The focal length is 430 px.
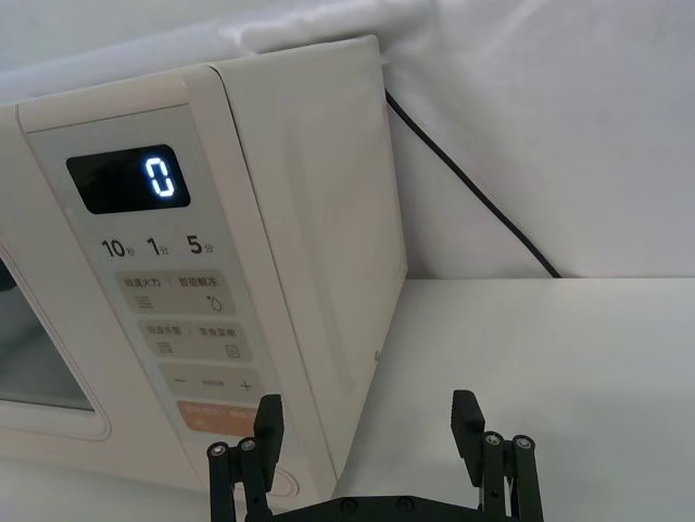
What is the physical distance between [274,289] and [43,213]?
107mm

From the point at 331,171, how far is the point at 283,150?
0.208 feet

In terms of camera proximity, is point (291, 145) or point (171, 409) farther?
point (171, 409)

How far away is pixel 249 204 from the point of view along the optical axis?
0.557 feet

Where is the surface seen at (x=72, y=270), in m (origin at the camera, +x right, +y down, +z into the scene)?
(-0.131, 0.001, 0.200)

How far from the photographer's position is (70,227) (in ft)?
0.612

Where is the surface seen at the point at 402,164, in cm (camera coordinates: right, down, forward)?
(5.3, -10.6, 43.8)

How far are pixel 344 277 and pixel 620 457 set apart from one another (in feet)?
0.670

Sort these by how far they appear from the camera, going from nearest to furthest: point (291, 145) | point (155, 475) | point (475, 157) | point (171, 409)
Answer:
point (291, 145), point (171, 409), point (155, 475), point (475, 157)

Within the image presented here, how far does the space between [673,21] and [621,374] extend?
0.858 feet

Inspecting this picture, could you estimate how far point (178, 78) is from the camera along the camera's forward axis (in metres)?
0.142

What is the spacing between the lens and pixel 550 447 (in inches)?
10.92

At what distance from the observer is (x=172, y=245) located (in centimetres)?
17.5

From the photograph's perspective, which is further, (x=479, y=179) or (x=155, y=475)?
(x=479, y=179)

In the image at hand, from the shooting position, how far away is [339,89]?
0.902 feet

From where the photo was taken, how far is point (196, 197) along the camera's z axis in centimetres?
16.1

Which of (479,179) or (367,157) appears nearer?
(367,157)

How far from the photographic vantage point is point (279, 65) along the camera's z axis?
19.6 cm

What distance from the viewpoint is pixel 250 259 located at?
17.4 cm

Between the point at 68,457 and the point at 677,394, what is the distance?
16.84 inches

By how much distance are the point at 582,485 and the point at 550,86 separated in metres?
0.300

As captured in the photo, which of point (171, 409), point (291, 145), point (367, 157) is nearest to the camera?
point (291, 145)

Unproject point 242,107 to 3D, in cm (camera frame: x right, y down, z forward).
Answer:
(-4.2, -6.2, 16.4)
